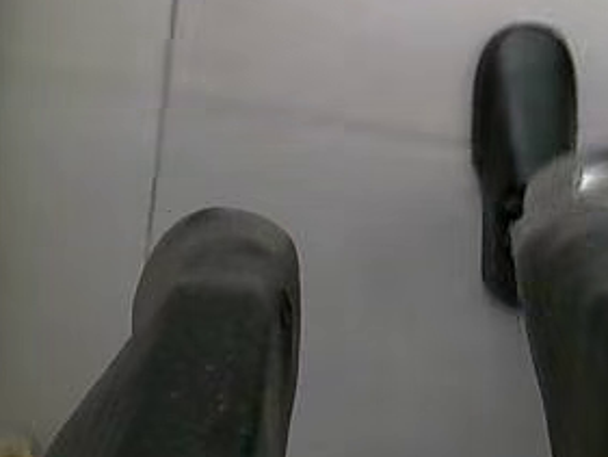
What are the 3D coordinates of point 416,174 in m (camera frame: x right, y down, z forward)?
(0.081, -0.039, 0.633)

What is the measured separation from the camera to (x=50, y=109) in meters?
0.648

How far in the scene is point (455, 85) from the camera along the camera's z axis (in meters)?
0.619

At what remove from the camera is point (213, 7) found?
0.624 meters

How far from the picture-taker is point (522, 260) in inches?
3.80

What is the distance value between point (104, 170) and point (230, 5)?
0.151 meters

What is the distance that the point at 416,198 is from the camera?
636 mm

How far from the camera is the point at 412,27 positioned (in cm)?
61.3

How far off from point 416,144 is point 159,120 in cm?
18.7

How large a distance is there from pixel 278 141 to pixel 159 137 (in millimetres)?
87

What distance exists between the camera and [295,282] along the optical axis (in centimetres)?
10.9

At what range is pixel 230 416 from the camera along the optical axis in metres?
0.065

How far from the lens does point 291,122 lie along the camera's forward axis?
63.4 cm

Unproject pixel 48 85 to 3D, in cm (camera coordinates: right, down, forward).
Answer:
(-18.4, -10.3, 64.5)

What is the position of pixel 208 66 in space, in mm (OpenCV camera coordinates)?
(-68, -116, 632)
